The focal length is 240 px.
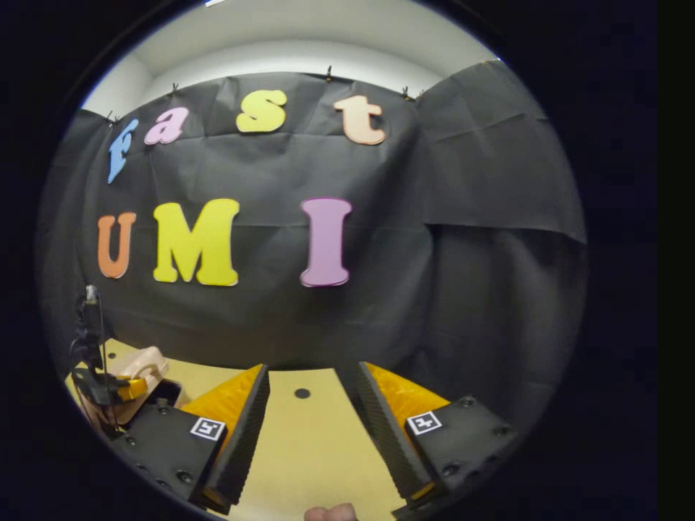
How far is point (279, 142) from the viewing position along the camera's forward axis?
735mm

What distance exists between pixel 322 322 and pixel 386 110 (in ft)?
3.48

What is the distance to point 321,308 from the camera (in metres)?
0.80

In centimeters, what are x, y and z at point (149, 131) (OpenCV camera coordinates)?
(-73.8, -63.6, 55.5)

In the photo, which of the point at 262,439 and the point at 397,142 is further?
the point at 397,142

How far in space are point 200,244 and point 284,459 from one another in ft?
2.56

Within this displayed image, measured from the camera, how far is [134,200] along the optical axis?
59.7 cm

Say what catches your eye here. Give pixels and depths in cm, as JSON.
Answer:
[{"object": "black cloth wall", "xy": [281, 318], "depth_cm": 76.6}]

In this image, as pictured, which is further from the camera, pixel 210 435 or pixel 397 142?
pixel 397 142

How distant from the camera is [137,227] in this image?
0.61 metres

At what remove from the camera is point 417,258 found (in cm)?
91.6

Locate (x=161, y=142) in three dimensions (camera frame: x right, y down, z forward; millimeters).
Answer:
(-674, -557, 597)

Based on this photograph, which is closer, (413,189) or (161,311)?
(161,311)

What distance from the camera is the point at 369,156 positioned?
825 mm

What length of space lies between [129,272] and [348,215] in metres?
0.86

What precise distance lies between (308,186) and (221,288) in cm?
49.2

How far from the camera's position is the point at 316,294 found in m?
0.79

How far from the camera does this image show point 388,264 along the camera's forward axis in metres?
0.88
